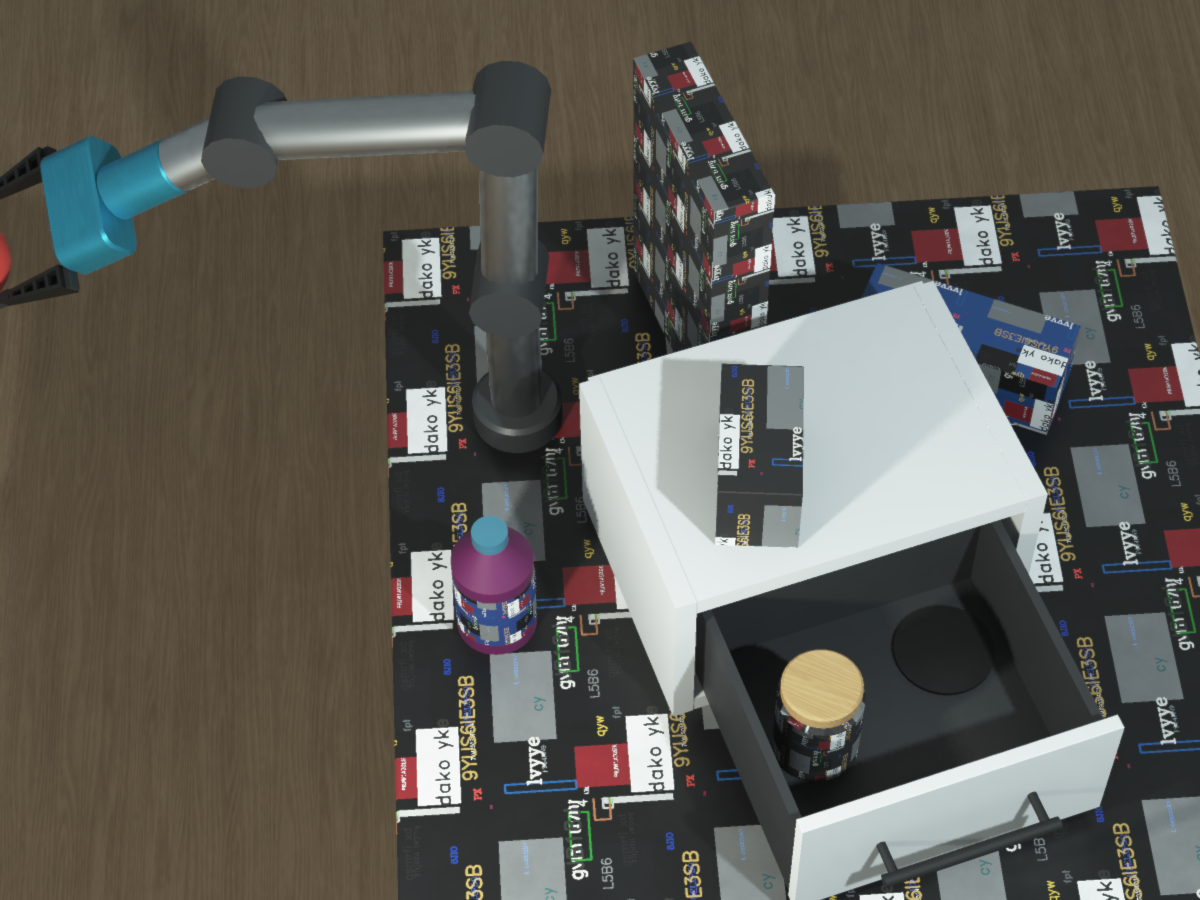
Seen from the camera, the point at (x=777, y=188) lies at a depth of 3.63 meters.
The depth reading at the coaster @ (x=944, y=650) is 2.21 meters.
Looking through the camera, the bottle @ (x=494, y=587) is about 2.16 meters away.
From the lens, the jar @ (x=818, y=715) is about 2.06 meters away.
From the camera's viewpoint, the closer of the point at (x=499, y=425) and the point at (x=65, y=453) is the point at (x=499, y=425).
